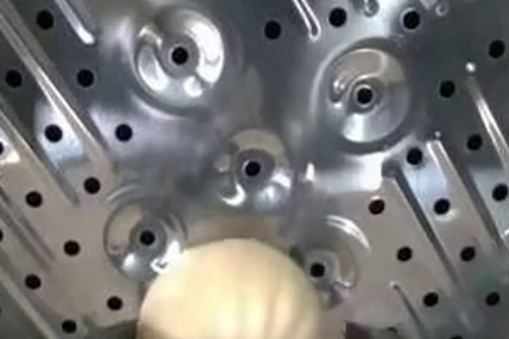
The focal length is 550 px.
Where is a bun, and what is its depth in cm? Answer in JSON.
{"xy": [228, 312], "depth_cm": 20.0}
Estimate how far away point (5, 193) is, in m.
0.223
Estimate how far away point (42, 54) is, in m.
0.209
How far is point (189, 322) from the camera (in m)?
0.203
